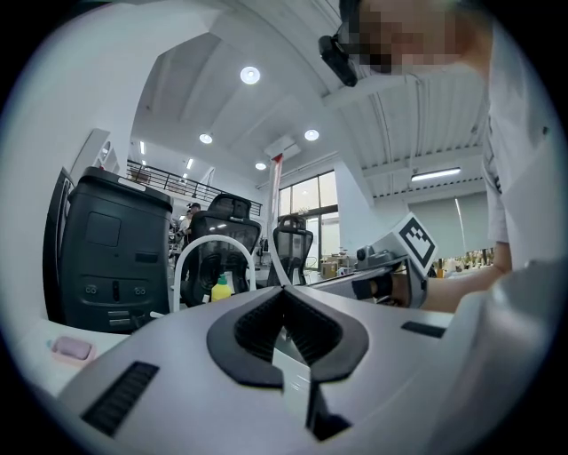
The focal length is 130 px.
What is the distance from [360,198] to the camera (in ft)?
13.675

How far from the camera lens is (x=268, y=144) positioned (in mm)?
4809

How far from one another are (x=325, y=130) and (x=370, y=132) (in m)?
0.791

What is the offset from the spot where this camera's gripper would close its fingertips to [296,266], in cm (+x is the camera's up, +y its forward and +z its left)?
(-34.4, 111.0, -12.4)

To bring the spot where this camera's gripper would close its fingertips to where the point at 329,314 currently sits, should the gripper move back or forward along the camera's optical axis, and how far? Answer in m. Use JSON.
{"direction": "back", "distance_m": 0.047}

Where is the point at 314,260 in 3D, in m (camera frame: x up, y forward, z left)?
(-1.514, 5.289, -1.303)

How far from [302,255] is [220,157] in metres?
5.883

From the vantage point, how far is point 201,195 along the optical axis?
5.118 meters

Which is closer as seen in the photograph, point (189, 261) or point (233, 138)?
point (189, 261)

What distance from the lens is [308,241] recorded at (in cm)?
132.7

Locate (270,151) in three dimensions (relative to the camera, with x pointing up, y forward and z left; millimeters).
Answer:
(3005, 5140, 520)

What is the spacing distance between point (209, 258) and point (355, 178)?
118.86 inches

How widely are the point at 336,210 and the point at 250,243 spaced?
4.710 metres

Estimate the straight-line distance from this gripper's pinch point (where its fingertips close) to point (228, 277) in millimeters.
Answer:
845

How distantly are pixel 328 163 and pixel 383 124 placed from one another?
3.879m

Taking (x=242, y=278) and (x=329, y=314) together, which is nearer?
(x=329, y=314)

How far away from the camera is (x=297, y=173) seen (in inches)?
234.99

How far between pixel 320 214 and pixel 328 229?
0.721 metres

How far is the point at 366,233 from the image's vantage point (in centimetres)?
393.4

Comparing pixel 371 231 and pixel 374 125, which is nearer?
pixel 374 125

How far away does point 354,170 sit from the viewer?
2390mm

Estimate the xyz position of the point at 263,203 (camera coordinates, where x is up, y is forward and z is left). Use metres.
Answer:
(1.102, 7.261, 1.082)

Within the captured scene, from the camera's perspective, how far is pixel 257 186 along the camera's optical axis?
23.026ft

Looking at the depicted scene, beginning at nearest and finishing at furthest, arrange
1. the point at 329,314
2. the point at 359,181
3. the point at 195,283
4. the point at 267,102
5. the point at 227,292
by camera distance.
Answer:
the point at 329,314, the point at 227,292, the point at 195,283, the point at 359,181, the point at 267,102

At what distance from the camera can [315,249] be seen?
537.2 centimetres

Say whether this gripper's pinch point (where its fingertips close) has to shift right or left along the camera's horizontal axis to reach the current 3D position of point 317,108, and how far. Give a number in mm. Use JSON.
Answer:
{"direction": "right", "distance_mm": 396}

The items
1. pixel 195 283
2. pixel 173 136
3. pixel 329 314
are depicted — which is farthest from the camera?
pixel 173 136
